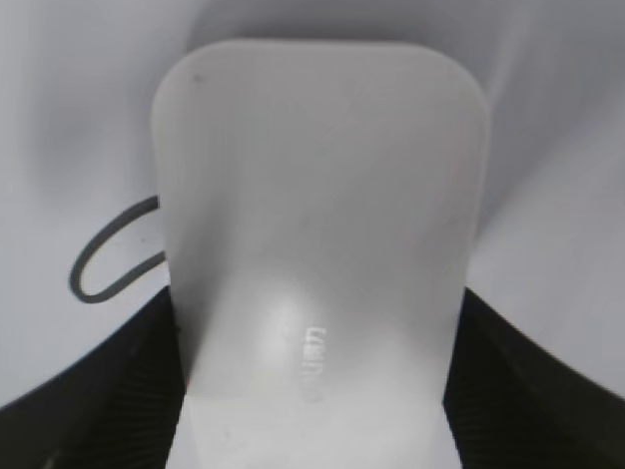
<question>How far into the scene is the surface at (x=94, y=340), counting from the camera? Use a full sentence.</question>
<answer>The surface at (x=94, y=340) is at a depth of 158 mm.</answer>
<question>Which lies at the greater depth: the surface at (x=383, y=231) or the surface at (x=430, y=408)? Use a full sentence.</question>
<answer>Between the surface at (x=383, y=231) and the surface at (x=430, y=408), the one lying at greater depth is the surface at (x=430, y=408).</answer>
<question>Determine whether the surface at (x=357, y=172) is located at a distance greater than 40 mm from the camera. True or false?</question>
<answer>true</answer>
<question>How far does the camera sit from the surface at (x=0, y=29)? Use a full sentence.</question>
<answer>The range from the camera to the surface at (x=0, y=29) is 108 mm.</answer>
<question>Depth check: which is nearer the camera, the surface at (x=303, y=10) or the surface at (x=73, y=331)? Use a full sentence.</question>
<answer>Measured from the camera, the closer of the surface at (x=303, y=10) and the surface at (x=73, y=331) is the surface at (x=303, y=10).</answer>
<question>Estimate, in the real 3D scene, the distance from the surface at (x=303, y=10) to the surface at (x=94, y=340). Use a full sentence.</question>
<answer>The segment joining the surface at (x=303, y=10) and the surface at (x=94, y=340) has a length of 119 mm.</answer>
